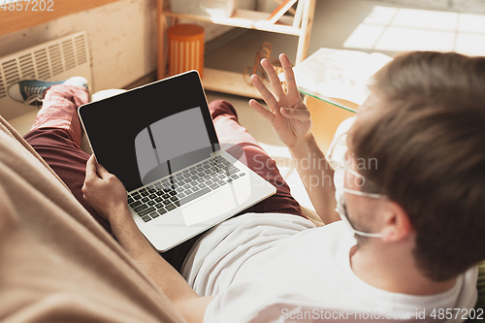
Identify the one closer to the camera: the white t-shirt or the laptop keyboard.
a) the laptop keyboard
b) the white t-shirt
b) the white t-shirt
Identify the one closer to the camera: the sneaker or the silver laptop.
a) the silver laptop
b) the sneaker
a) the silver laptop
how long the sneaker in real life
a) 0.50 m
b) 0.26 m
b) 0.26 m
